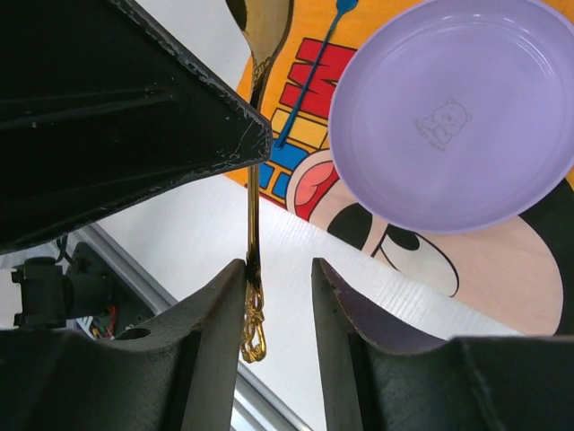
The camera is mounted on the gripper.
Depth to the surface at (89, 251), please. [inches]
~21.5 inches
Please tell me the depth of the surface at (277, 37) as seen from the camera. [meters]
~0.099 meters
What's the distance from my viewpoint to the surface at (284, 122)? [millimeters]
~391 millimeters
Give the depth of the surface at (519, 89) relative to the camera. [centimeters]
~27.6 centimeters
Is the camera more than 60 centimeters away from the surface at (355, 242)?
no
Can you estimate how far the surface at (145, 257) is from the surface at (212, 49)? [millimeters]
~295 millimeters
